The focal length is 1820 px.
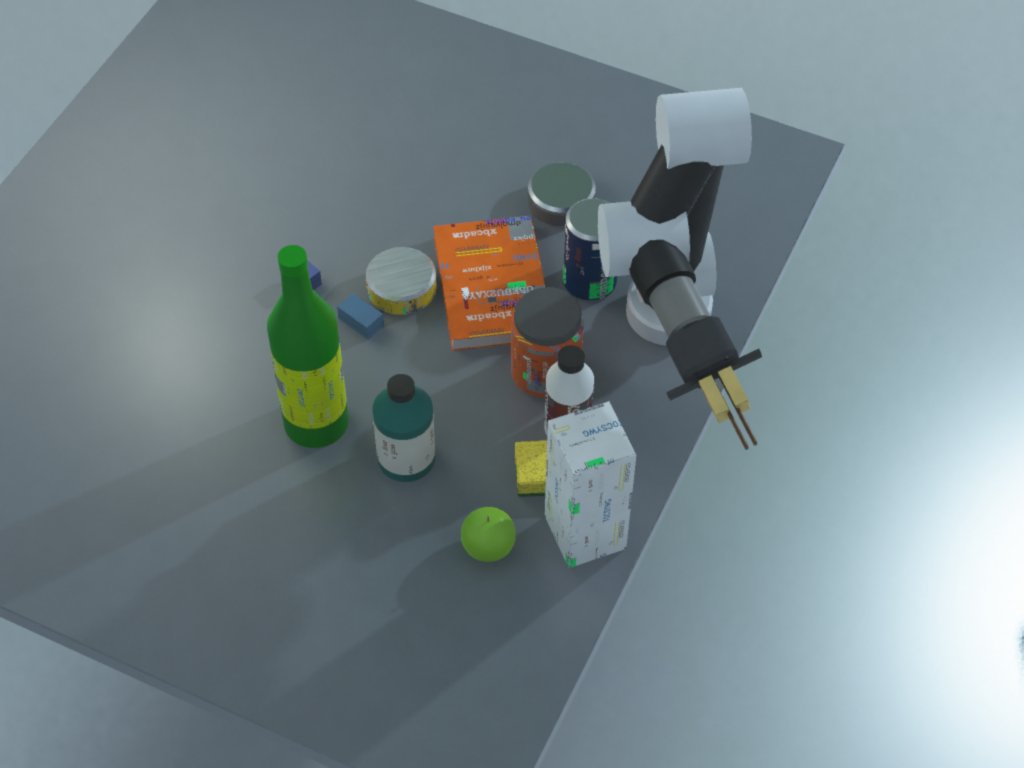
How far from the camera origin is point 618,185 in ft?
7.68

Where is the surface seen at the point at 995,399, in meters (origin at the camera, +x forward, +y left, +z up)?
(2.888, -0.766, -0.025)

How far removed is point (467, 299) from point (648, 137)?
1.218 feet

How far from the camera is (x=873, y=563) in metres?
2.71

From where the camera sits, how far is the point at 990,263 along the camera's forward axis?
305.0 cm

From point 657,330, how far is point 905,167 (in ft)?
3.85

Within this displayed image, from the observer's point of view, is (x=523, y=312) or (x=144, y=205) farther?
(x=144, y=205)

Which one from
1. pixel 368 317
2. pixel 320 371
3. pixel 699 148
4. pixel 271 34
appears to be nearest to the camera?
pixel 699 148

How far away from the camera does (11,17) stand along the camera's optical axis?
3383mm

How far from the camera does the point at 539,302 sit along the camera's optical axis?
82.03 inches

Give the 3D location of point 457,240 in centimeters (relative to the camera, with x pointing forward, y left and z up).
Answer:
(225.9, 6.8, 17.8)

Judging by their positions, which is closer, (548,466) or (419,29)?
(548,466)

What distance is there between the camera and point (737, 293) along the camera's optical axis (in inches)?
88.17

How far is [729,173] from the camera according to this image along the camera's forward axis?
7.725 ft

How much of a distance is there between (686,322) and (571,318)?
0.24 metres

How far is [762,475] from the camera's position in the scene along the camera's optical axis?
280.2 cm

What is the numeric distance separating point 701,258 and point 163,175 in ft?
2.37
